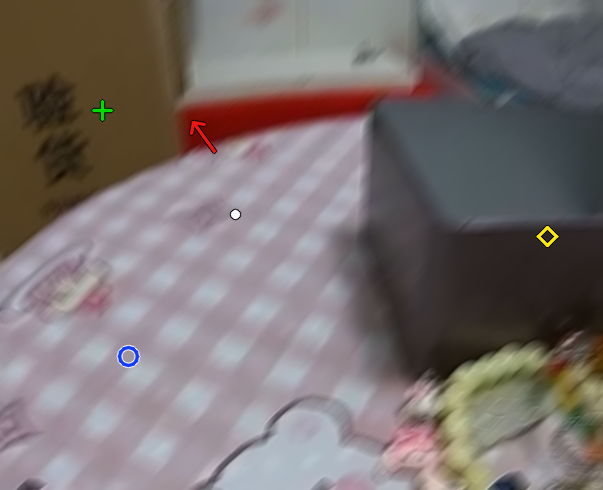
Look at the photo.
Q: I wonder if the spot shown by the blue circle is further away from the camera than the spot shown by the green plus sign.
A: no
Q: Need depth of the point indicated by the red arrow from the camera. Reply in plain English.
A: The estimated depth of the point indicated by the red arrow from the camera is 1341 millimeters.
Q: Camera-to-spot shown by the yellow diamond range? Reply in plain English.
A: The scene depth at the spot shown by the yellow diamond is 148 millimeters.
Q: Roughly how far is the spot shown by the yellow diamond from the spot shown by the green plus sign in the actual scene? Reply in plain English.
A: A straight line from the spot shown by the yellow diamond to the spot shown by the green plus sign would be 945 millimeters long.
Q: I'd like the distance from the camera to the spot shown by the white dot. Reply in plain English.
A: The camera's distance to the spot shown by the white dot comes out to 266 millimeters.
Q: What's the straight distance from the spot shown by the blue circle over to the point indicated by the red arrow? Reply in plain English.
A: The spot shown by the blue circle and the point indicated by the red arrow are 1225 millimeters apart.
